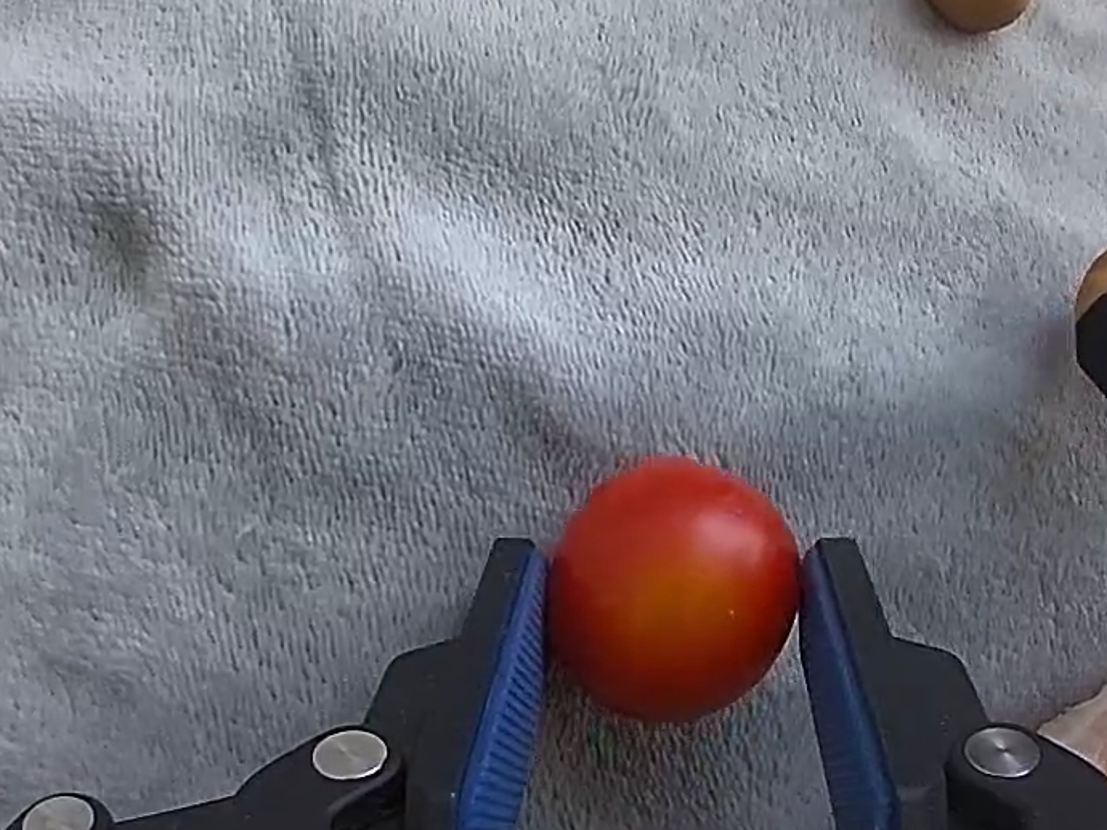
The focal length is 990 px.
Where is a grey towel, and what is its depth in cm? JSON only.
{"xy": [55, 211], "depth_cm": 12.4}
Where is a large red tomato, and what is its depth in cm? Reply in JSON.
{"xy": [676, 612], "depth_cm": 10.7}
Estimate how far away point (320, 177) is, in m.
0.144
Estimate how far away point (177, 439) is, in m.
0.122
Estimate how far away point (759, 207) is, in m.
0.168
